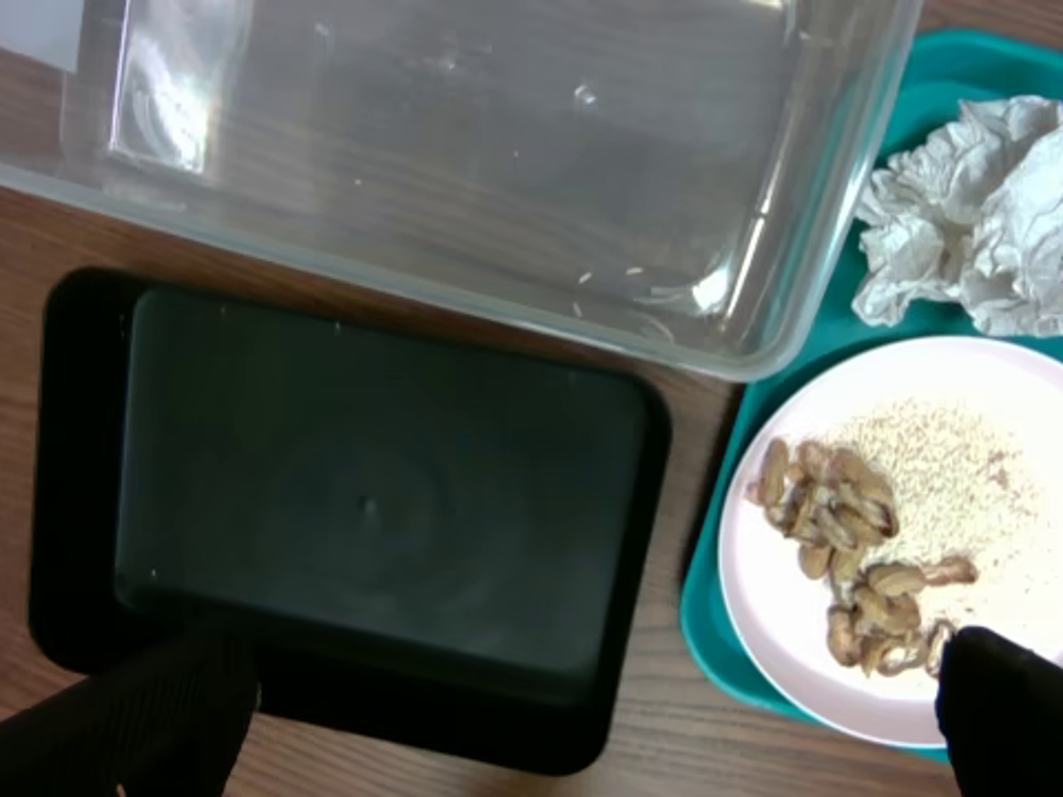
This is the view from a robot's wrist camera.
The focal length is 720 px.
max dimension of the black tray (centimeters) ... 27.5
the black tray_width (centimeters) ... 18.3
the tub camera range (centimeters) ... 31.8
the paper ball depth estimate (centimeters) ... 26.9
